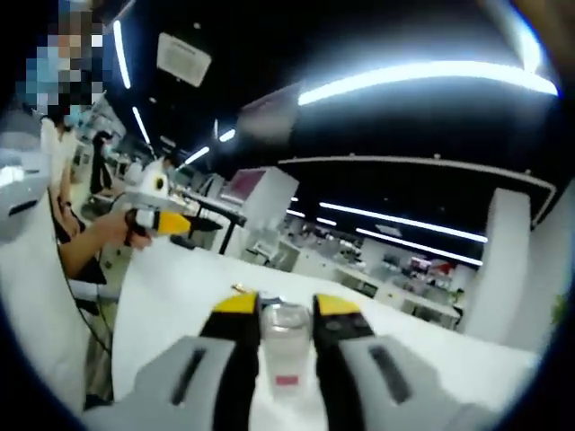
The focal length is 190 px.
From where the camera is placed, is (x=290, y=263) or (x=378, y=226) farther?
(x=378, y=226)

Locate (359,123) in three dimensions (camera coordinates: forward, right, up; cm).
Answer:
(243.4, 109.9, 134.1)

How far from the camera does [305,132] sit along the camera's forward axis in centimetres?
330.3

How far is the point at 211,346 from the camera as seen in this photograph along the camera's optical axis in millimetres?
55

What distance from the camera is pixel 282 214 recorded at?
17.259 ft

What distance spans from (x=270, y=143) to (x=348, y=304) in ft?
2.69

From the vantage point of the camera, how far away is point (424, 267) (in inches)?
151.01

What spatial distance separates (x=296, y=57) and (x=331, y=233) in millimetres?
5041

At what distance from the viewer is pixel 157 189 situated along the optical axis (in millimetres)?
272

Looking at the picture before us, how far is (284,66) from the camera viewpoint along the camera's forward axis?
185.4cm

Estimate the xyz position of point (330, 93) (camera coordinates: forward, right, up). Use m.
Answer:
(1.812, 0.505, 1.374)

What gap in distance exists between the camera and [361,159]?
298.7 centimetres

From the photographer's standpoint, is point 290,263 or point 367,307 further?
point 290,263

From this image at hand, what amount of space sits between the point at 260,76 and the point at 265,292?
8.927 feet

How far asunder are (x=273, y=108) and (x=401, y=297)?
2.42 m

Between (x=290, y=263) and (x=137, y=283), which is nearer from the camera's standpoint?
(x=137, y=283)

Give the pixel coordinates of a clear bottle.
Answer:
(286, 346)

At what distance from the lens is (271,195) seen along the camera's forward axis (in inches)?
201.65
